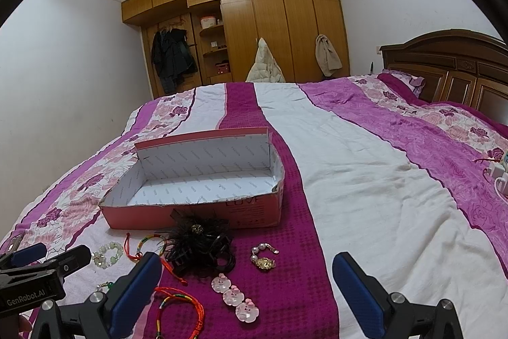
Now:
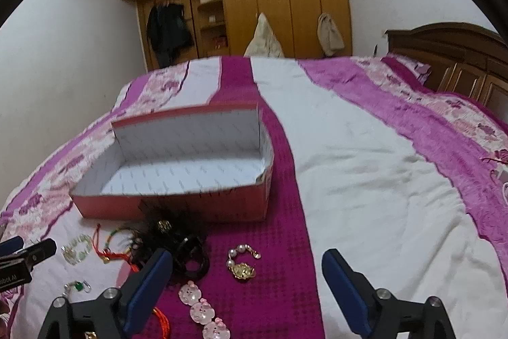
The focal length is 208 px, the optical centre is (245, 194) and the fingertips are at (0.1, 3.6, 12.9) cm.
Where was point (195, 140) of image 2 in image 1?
[212, 161]
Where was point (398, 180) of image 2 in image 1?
[392, 186]
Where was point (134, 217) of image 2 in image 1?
[164, 225]
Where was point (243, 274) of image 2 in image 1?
[265, 265]
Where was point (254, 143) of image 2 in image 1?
[264, 163]
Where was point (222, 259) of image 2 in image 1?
[246, 255]
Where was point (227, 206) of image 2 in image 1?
[248, 213]
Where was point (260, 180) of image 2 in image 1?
[275, 190]
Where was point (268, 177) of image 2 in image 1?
[281, 188]
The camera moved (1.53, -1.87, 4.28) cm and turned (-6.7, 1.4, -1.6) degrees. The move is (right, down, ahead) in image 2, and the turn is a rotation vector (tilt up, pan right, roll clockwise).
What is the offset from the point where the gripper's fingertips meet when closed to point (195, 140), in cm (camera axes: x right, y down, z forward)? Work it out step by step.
Match in image 1: (212, 161)
Lens distortion: too large to triangulate
Depth: about 33.3 cm
Right of the camera: about -8.4 cm
Down from the camera: about -9.1 cm
From the fingertips = (right, down, depth) - fingertips = (-8.4, -9.1, 33.3) - (0.1, 3.6, 12.9) = (-8.5, -12.7, 20.4) cm
Between the fingers? no
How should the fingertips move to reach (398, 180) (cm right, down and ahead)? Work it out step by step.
Match in image 1: (392, 186)
Lens distortion: too large to triangulate
Depth: about 23.4 cm
Right of the camera: about 21.6 cm
Down from the camera: about -2.1 cm
From the fingertips = (right, down, depth) - fingertips = (21.6, -2.1, 23.4) - (0.1, 3.6, 12.9) = (21.5, -5.7, 10.5) cm
Between the fingers? no
